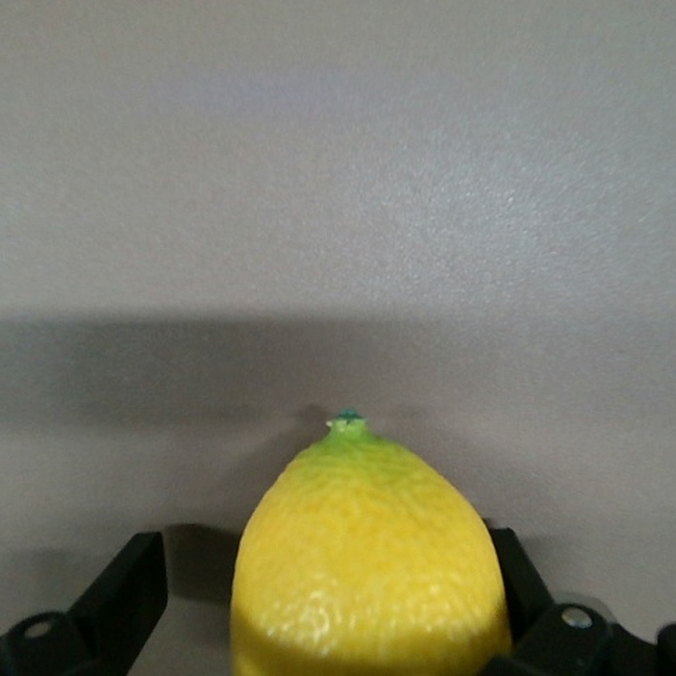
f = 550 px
How far are the gripper fingertips from the lemon, in mm? Answer: 70 millimetres
